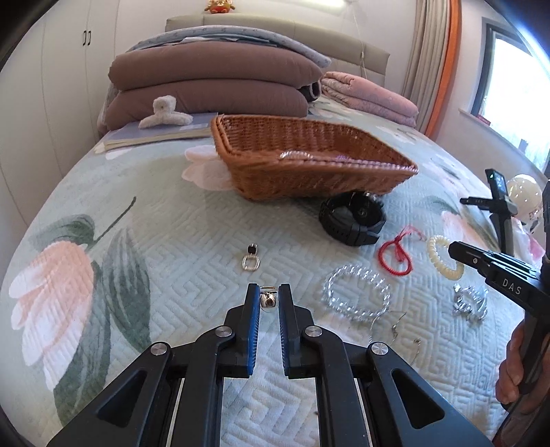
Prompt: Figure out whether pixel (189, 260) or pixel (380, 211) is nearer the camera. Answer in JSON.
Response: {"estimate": "pixel (189, 260)"}

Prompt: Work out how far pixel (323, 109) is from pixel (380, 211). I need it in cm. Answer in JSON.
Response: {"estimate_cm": 83}

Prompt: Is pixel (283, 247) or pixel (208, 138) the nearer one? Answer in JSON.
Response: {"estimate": "pixel (283, 247)"}

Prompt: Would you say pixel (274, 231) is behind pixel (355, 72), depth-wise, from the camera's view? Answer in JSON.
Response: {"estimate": false}

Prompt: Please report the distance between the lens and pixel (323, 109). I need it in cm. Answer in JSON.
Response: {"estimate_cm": 82}

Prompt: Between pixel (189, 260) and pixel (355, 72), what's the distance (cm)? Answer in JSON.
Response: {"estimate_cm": 200}

